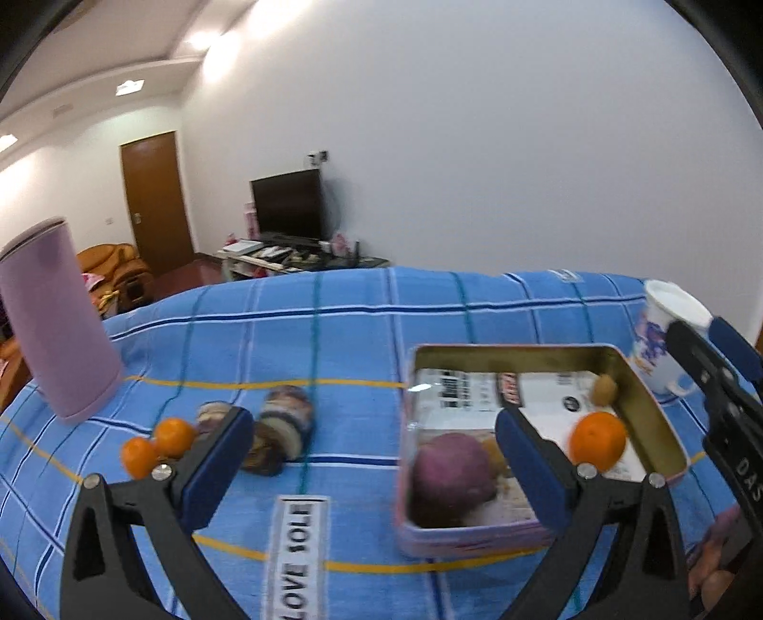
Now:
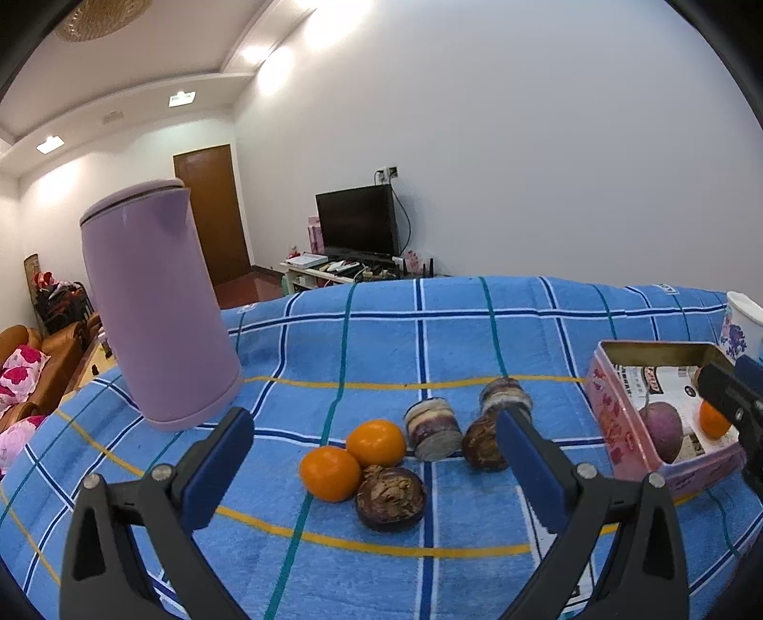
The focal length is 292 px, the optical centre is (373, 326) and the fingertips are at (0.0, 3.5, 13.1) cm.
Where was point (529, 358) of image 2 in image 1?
[349, 360]
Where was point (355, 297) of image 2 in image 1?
[202, 301]
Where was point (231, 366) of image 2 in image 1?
[110, 367]
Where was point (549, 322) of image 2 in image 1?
[381, 319]
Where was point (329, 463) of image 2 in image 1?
[136, 450]
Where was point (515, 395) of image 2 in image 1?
[282, 405]
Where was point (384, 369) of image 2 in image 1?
[214, 369]
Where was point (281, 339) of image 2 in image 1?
[148, 342]
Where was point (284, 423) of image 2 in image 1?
[134, 417]
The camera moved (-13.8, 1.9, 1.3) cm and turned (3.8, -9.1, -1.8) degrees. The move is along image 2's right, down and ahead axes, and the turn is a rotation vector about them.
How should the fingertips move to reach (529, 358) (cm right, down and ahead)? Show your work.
Same point in image 1: (349, 360)
Lens distortion: too large to triangulate
Estimated depth: about 26.2 cm
Right of the camera: about 15.6 cm
Down from the camera: about 3.2 cm
From the fingertips = (right, down, depth) - fingertips = (15.6, 3.2, 26.2) - (0.0, 3.5, 13.1) = (15.6, -0.3, 13.1) cm
Between the fingers? no
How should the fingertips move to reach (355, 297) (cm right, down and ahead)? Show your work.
Same point in image 1: (202, 301)
Lens distortion: too large to triangulate
Estimated depth: about 33.8 cm
Right of the camera = (x - centre x) * depth / focal length = (355 - 373) * 33.8 / 292 = -2.1 cm
Down from the camera = (y - centre y) * depth / focal length = (297 - 326) * 33.8 / 292 = -3.4 cm
From the fingertips = (right, down, depth) - fingertips = (-2.1, -3.4, 33.8) - (0.0, 3.5, 13.1) = (-2.1, -6.9, 20.7) cm
Between the fingers? no
